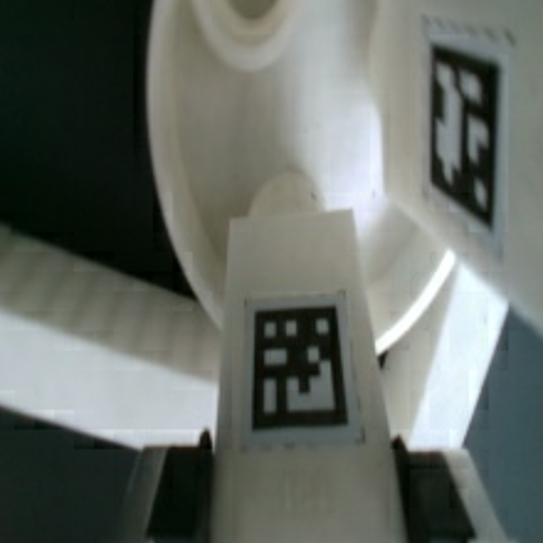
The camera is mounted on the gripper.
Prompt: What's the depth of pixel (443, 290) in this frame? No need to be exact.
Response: Approximately 13 cm.

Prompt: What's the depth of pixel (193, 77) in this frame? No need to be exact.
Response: Approximately 13 cm.

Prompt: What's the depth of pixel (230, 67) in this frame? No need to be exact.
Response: Approximately 13 cm.

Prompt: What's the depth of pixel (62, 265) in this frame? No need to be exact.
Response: Approximately 15 cm.

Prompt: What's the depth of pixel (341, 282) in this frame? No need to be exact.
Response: Approximately 8 cm.

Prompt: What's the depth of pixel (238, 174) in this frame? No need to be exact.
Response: Approximately 14 cm.

